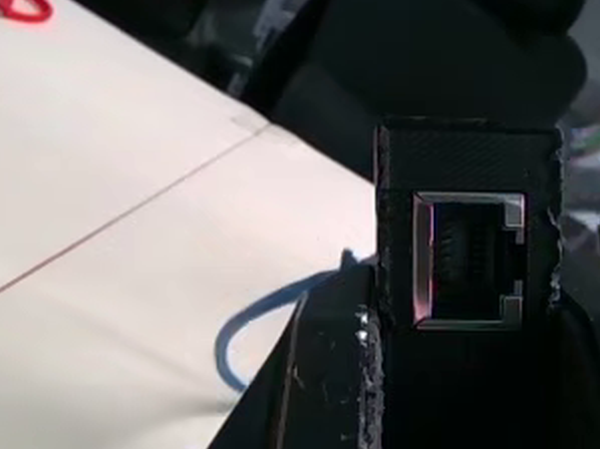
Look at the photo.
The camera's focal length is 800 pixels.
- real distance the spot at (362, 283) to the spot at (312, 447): 28 mm
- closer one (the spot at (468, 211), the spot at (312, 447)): the spot at (312, 447)
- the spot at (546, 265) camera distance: 83 mm
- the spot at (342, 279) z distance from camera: 90 mm
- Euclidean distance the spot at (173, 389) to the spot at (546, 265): 285 mm
